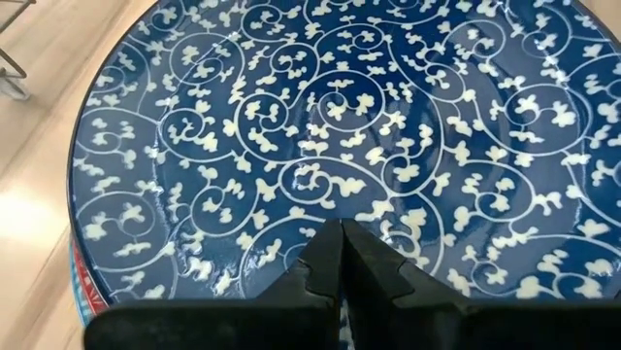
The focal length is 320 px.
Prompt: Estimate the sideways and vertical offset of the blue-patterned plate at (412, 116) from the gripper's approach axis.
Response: 1.2 inches right, then 1.4 inches up.

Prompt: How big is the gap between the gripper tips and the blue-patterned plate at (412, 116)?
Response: 2.1 inches.

